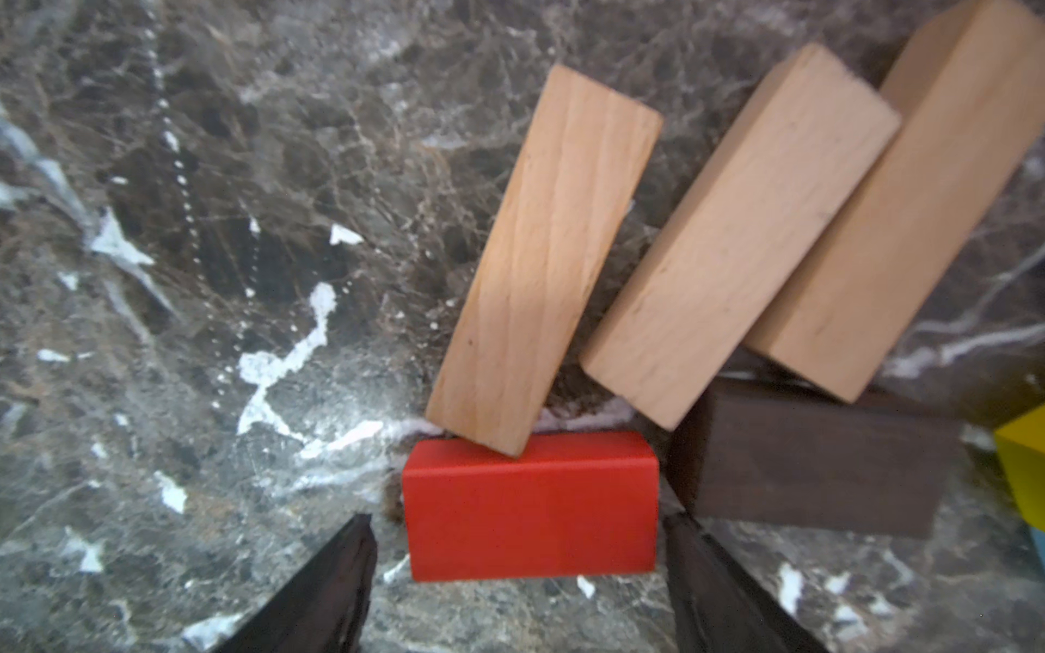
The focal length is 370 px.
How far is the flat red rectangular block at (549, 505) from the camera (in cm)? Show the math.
Real size ≈ 6.0 cm
Edges: (404, 511), (657, 501)
Size in the image = √((657 - 404)² + (511 - 501)²) = 253 px
Depth = focal length · real size / size in the image = 370 · 6.0 / 253 = 8.8 cm
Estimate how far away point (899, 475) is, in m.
0.085
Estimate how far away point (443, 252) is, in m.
0.091
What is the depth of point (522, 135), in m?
0.086
